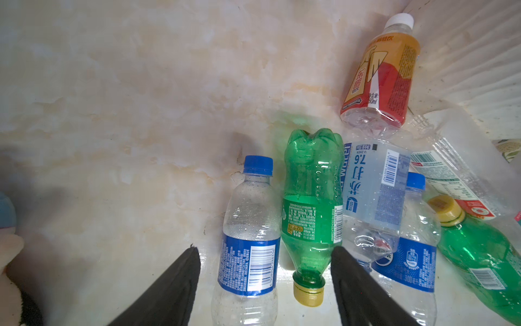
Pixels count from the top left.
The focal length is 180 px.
Which of these is nearer to the robot's fingertips: the green bottle at (310, 197) or the blue-labelled bottle at (247, 239)?
Closest is the blue-labelled bottle.
